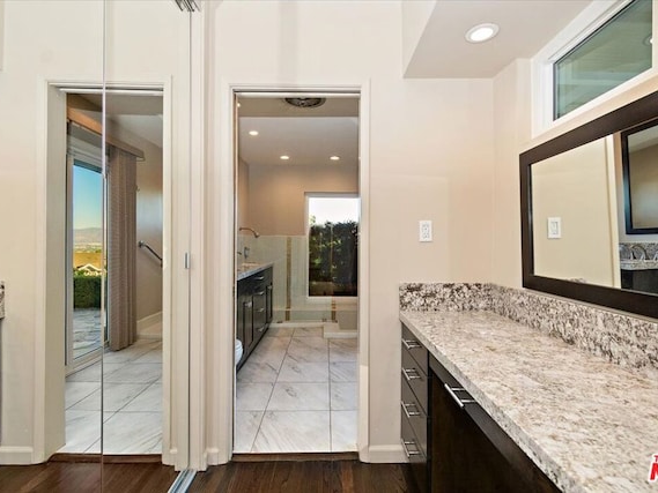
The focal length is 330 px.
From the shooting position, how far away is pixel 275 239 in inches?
224

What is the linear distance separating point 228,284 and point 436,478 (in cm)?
141

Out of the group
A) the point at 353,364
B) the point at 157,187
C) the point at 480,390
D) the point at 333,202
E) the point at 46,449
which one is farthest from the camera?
the point at 333,202

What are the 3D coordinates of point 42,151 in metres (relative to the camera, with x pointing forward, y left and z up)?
(1.59, 1.36, 0.45)

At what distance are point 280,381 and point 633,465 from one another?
2.89 m

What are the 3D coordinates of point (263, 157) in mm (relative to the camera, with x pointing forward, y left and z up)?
(5499, 1089, 1475)

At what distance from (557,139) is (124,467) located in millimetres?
2641

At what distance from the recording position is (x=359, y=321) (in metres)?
2.04

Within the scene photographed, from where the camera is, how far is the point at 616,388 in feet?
2.93

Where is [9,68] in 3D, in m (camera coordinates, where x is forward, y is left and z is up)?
(1.49, 1.41, 0.79)

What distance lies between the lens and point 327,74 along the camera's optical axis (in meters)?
1.98

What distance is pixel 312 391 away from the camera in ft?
9.51

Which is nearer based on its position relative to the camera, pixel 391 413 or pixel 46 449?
pixel 46 449

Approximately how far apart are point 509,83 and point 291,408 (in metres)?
2.65

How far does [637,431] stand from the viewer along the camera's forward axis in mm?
675

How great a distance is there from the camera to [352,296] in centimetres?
518

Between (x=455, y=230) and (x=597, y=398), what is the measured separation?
1.28m

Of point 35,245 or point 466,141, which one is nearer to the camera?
point 35,245

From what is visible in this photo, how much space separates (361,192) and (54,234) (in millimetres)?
1604

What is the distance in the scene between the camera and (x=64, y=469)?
1.52m

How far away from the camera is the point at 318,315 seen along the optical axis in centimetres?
530

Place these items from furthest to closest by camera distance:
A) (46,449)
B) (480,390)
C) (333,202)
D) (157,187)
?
(333,202)
(157,187)
(46,449)
(480,390)

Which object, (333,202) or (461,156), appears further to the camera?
(333,202)
